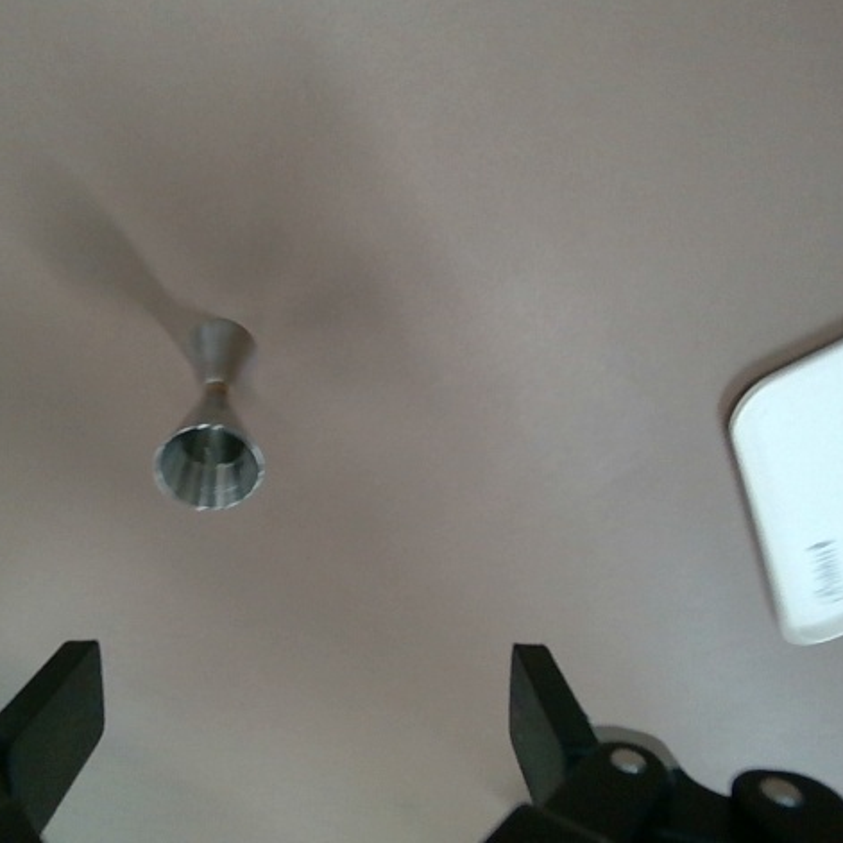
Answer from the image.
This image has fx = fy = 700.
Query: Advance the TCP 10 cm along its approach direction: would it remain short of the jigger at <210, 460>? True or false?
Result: True.
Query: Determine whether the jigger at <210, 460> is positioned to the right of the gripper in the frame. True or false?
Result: False.
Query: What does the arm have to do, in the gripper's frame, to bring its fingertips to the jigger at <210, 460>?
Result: 5.7 cm to the left / 2.8 cm up / 17.6 cm forward.
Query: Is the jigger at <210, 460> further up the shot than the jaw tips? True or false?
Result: True.
